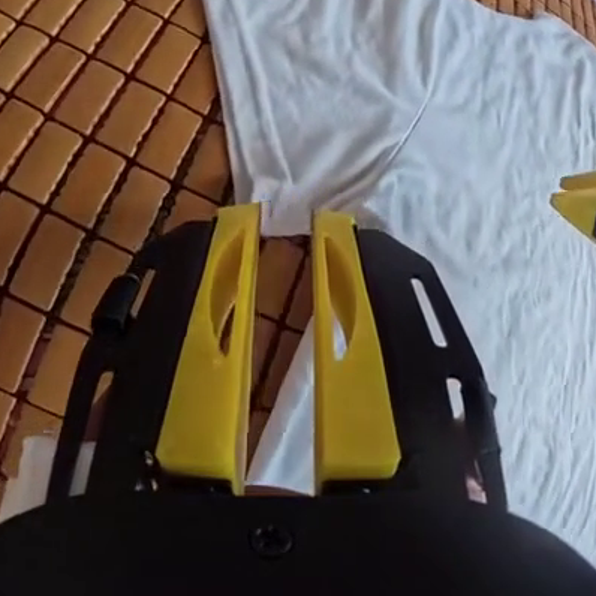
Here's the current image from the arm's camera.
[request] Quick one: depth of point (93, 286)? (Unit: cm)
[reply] 18
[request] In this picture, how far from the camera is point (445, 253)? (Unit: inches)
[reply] 10
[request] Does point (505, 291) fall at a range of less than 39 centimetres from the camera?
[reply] yep
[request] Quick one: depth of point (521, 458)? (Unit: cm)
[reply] 29
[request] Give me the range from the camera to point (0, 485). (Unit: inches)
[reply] 7
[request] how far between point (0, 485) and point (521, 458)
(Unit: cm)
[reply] 33
